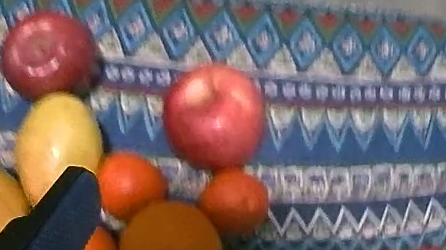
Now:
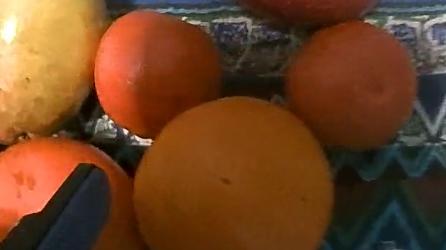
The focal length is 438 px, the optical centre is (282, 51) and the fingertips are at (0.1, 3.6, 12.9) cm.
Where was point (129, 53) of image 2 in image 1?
[117, 176]
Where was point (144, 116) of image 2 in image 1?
[124, 210]
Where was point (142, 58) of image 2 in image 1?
[124, 180]
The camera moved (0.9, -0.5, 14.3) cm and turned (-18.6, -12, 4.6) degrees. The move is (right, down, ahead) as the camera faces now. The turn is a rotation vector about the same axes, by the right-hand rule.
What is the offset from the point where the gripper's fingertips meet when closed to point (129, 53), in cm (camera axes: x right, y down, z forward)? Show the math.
Same point in image 1: (117, 176)
Lens distortion: too large to triangulate
Depth by eye ~ 13.8 cm
Right of the camera ~ -5.0 cm
Down from the camera ~ 0.1 cm
Offset = (right, down, depth) - fingertips = (-5.0, 0.1, 13.8) - (0.1, 3.6, 12.9) = (-5.1, -3.5, 0.9) cm
If I closed now, would that point be between the fingertips? no
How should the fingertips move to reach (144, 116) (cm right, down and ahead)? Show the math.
Same point in image 1: (124, 210)
Lens distortion: too large to triangulate
Depth by eye ~ 14.0 cm
Right of the camera ~ -4.6 cm
Down from the camera ~ 2.2 cm
Offset = (right, down, depth) - fingertips = (-4.6, 2.2, 14.0) - (0.1, 3.6, 12.9) = (-4.7, -1.4, 1.1) cm
If I closed now, would that point be between the fingertips? maybe
